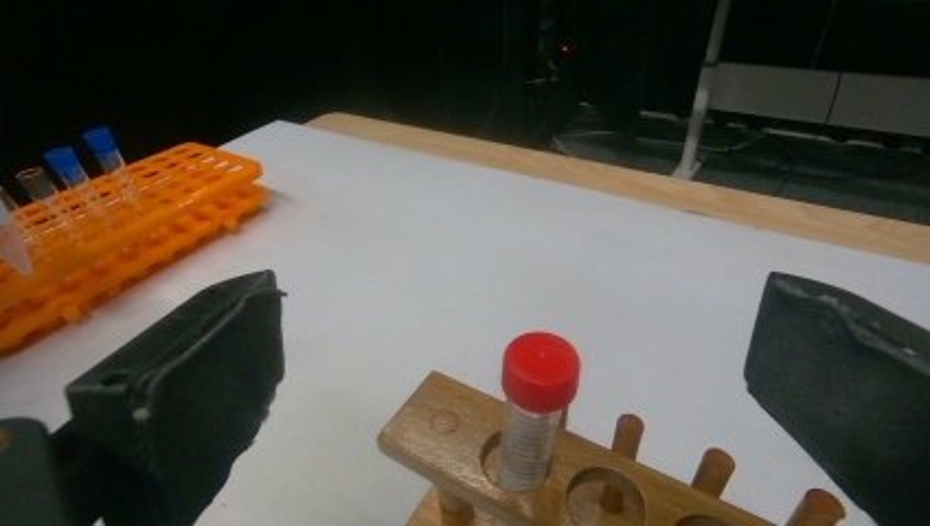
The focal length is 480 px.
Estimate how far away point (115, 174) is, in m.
0.358
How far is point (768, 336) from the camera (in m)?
0.078
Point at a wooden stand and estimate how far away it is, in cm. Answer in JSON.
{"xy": [439, 435], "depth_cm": 16.2}
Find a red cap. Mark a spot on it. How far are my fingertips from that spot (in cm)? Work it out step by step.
Where the fingertips would meet: pixel (501, 290), depth ≈ 11.2 cm
Red cap: pixel (540, 356), depth ≈ 12.8 cm
Ahead = object depth - fingertip depth = 12.8 - 11.2 = 1.6 cm
Right of the fingertips ≈ 1.2 cm
Down from the fingertips ≈ 1.9 cm
Straight-line distance = sqrt(ahead^2 + right^2 + down^2) = sqrt(1.6^2 + 1.2^2 + 1.9^2) = 2.8 cm
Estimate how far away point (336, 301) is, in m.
0.352
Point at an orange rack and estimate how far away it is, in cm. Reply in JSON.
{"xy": [196, 191], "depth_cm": 40.5}
